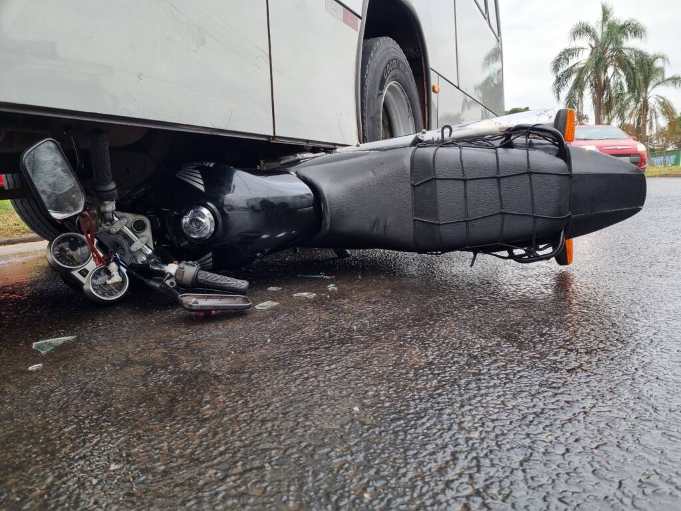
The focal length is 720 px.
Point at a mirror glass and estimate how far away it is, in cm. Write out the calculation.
Pixel: (53, 179)
Opposite edges: (34, 145), (73, 215)
Size in the image = sqrt((73 - 34)^2 + (215 - 145)^2) = 80 px
Real size: about 14.2 cm
Depth = focal length * real size / size in the image = 720 * 14.2 / 80 = 127.8 cm
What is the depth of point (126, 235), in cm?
143.4
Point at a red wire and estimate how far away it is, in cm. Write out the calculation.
Pixel: (91, 239)
Opposite edges: (83, 211), (100, 263)
Size in the image = sqrt((100 - 83)^2 + (263 - 211)^2) = 55 px
Real size: about 10.6 cm
Depth = focal length * real size / size in the image = 720 * 10.6 / 55 = 138.8 cm
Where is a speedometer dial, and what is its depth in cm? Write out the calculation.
Pixel: (105, 285)
Opposite edges: (85, 285), (128, 286)
Size in the image = sqrt((128 - 85)^2 + (286 - 285)^2) = 43 px
Real size: about 8.6 cm
Depth = focal length * real size / size in the image = 720 * 8.6 / 43 = 144.0 cm
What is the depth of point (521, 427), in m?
0.945
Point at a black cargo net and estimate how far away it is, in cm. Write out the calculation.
Pixel: (493, 194)
Opposite edges: (413, 199), (570, 189)
Size in the image = sqrt((570 - 413)^2 + (199 - 189)^2) = 157 px
Real size: about 32.8 cm
Depth = focal length * real size / size in the image = 720 * 32.8 / 157 = 150.4 cm
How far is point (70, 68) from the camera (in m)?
1.199
